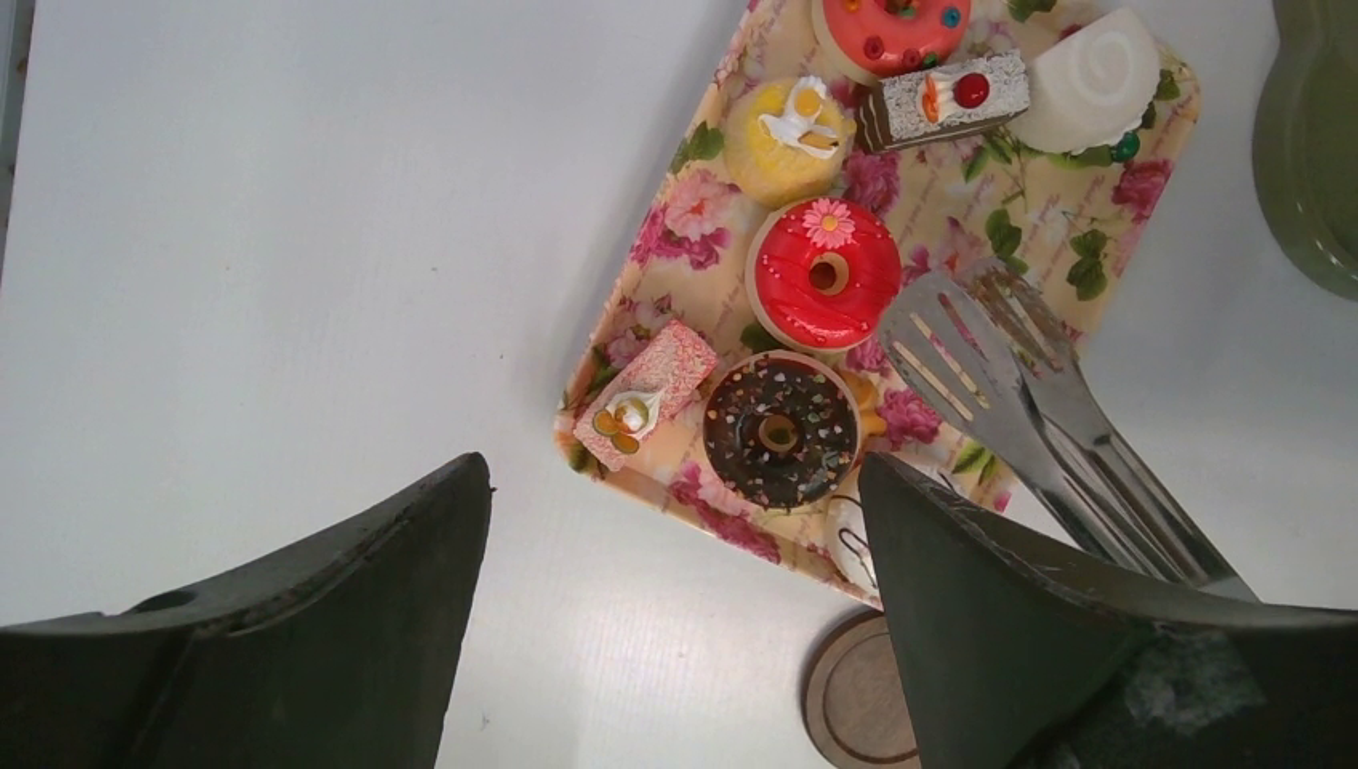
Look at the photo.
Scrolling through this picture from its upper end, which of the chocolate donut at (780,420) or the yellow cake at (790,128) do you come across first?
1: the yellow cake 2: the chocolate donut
1: the yellow cake
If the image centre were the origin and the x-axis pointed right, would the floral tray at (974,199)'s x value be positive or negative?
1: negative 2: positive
2: positive
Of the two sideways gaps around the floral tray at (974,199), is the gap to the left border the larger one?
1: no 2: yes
2: yes
